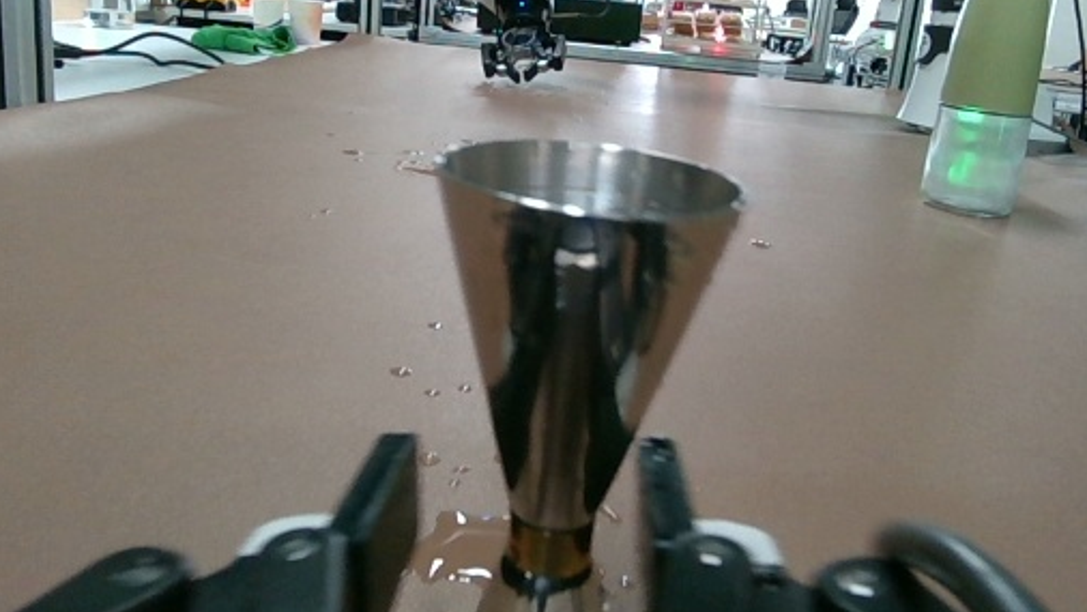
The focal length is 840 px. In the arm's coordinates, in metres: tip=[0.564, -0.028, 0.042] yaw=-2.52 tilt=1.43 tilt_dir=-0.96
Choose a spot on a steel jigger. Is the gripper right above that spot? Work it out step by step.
Steel jigger: at (576, 312)
Spot straight below the gripper: (525, 506)
Offset right in the image ~ 0.006 m
Offset up in the image ~ -0.039 m (as if seen from straight overhead; perspective puts the point's pixel above the landing spot)
Image right, in the arm's axes = (cos(yaw), sin(yaw)) = (cos(-2.52), sin(-2.52)) = (-0.813, -0.582)
Image up, in the arm's axes = (-sin(yaw), cos(yaw)) = (0.582, -0.813)
Move = offset right * image right + offset up * image up = 0.006 * (-0.813, -0.582) + (-0.039) * (0.582, -0.813) = (-0.028, 0.028) m
Goal = tip + move = (0.564, -0.028) + (-0.028, 0.028) = (0.536, 0.000) m
Length of the move = sqrt((-0.028)**2 + 0.028**2) = 0.040 m
Lined up (within 0.02 m)? 0.040 >= 0.02, so no
